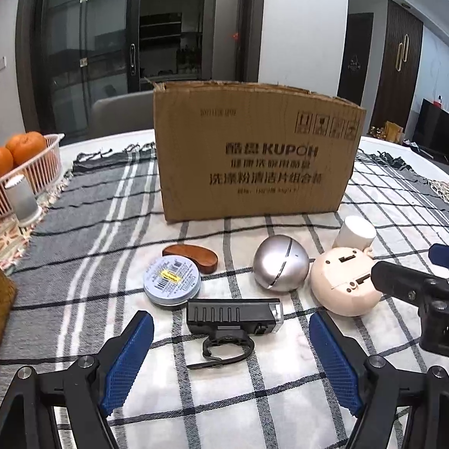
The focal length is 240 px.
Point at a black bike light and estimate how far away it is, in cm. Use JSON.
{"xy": [234, 316], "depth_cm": 16.3}
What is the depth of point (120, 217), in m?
0.280
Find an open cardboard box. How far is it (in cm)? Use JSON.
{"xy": [257, 149], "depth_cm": 22.4}
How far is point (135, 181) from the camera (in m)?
0.349
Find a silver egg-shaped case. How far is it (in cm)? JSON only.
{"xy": [280, 268], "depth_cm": 19.7}
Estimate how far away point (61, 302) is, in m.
0.185
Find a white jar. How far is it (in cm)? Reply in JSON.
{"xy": [354, 230], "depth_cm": 22.0}
